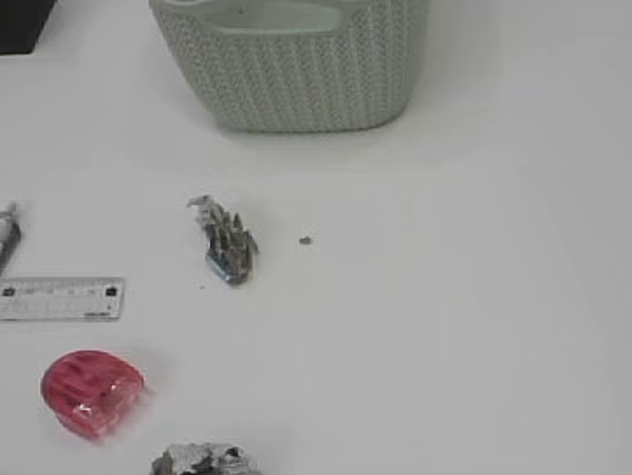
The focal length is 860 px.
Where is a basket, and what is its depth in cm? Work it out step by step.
Pixel: (282, 51)
Endpoints: (172, 52), (421, 52)
Size in pixels = 421 - 172 = 249 px
Actual size ~ 13.7 cm
Depth = focal length * actual size / size in pixels = 860 * 13.7 / 249 = 47.3 cm
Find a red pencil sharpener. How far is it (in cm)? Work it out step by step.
Pixel: (88, 388)
Endpoints: (51, 364), (125, 414)
Size in pixels = sqrt((125 - 51)**2 + (414 - 364)**2) = 89 px
Actual size ~ 4.3 cm
Depth = focal length * actual size / size in pixels = 860 * 4.3 / 89 = 41.6 cm
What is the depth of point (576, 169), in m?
0.489
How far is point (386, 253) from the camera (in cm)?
45.8
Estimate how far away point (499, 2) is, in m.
0.591
